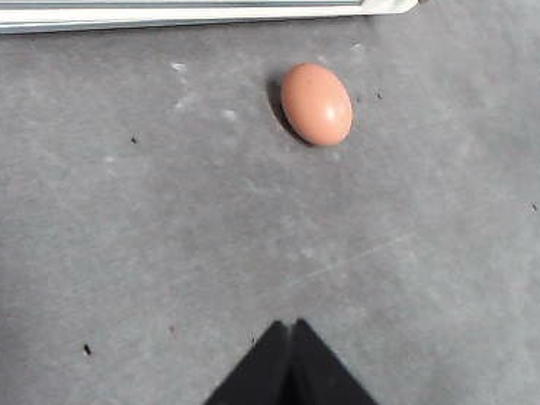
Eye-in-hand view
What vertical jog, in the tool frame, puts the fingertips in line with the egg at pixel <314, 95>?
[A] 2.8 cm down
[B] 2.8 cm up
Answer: [A]
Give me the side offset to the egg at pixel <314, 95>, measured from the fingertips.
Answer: 1.4 cm right.
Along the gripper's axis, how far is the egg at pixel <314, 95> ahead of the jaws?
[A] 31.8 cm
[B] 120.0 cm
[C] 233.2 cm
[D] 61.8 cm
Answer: [A]
